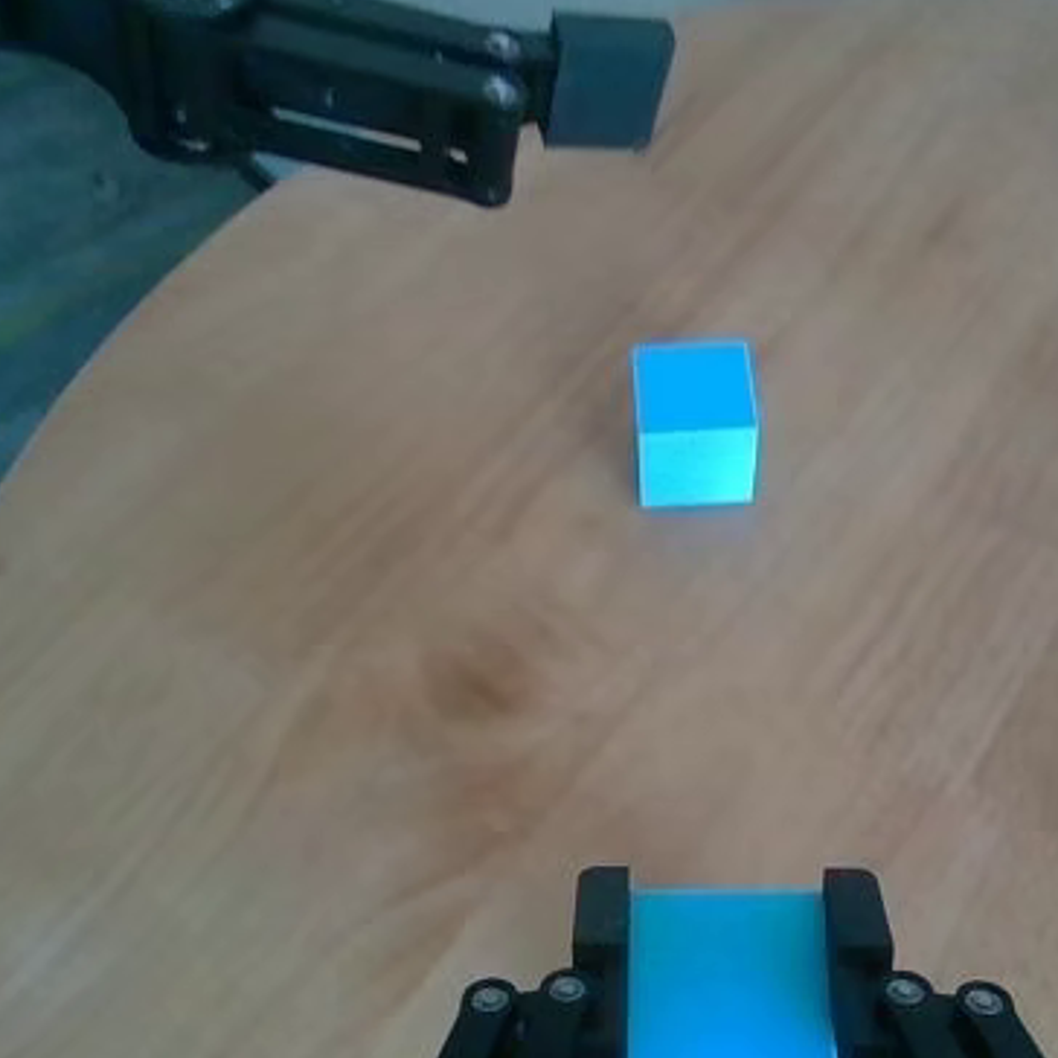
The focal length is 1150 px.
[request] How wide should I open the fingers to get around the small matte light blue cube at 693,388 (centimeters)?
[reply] 2.9 cm wide.
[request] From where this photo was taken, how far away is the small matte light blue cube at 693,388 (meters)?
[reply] About 0.290 m.
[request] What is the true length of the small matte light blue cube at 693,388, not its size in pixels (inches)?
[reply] It's 1.6 in long.
